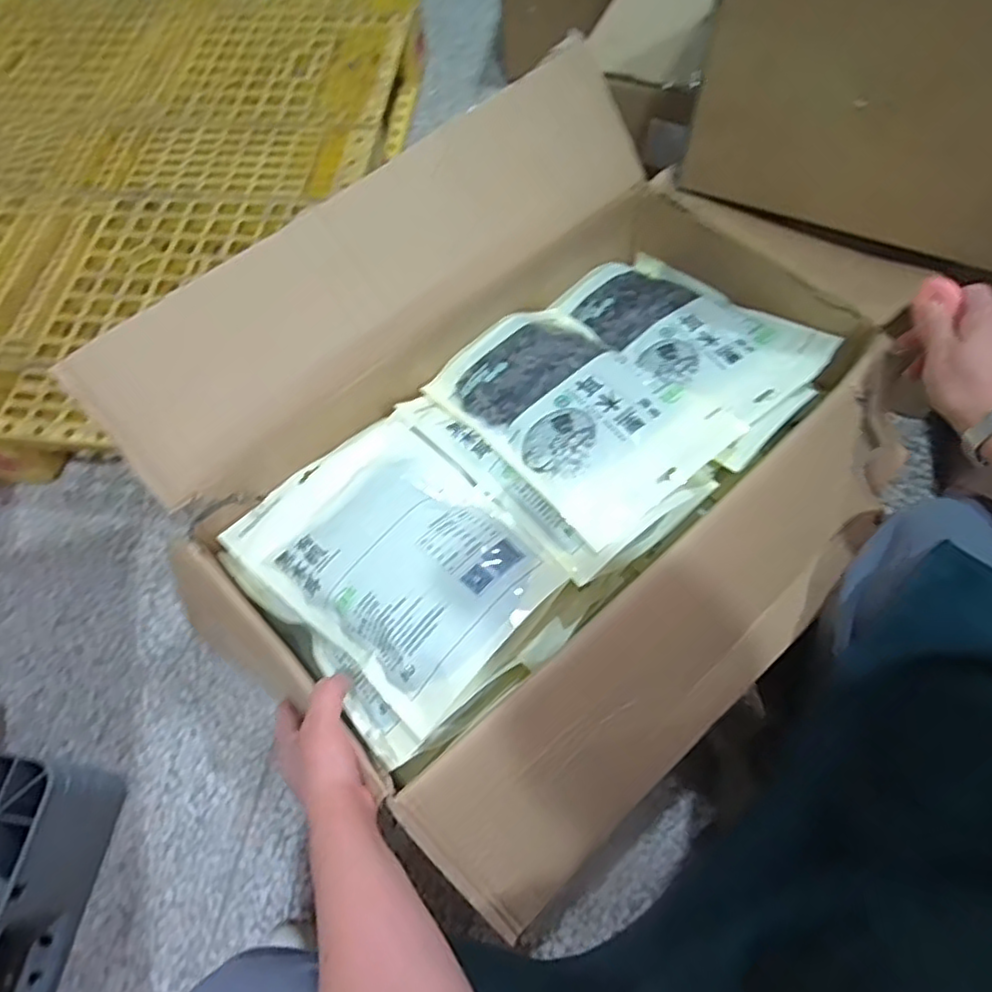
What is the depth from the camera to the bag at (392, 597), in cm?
58.8
